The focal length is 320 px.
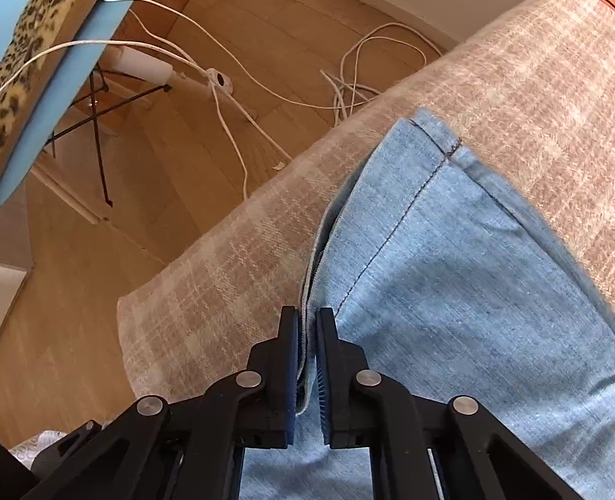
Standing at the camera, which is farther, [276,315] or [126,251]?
[126,251]

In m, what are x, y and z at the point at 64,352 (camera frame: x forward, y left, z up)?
(0.697, 0.719, -0.317)

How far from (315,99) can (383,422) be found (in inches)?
25.42

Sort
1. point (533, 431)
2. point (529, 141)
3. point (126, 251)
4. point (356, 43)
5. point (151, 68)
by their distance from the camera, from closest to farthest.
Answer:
1. point (533, 431)
2. point (529, 141)
3. point (151, 68)
4. point (356, 43)
5. point (126, 251)

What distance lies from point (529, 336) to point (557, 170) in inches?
3.68

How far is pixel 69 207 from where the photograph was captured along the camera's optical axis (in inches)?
31.61

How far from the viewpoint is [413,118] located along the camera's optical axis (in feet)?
0.501

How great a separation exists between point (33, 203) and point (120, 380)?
85.7 cm

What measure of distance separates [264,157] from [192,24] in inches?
25.29

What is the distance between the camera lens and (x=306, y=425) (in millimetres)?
139

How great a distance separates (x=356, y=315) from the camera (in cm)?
14.4

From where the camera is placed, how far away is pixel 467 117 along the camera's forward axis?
0.507 feet

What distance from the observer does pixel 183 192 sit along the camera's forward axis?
0.653 meters

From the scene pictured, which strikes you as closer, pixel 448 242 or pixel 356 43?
pixel 448 242

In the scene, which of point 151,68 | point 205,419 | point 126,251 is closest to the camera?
point 205,419

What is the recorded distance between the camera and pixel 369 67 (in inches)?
23.02

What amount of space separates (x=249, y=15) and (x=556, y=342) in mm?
991

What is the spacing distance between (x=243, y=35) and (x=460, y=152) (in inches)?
32.14

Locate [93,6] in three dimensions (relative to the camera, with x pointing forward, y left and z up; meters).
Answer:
(0.206, 0.236, 0.266)

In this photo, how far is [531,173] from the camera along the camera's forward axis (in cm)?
13.8

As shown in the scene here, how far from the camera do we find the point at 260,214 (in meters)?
0.184

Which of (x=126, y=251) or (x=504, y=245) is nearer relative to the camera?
(x=504, y=245)

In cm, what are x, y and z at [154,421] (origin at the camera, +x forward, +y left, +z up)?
(6.1, 3.6, -4.1)
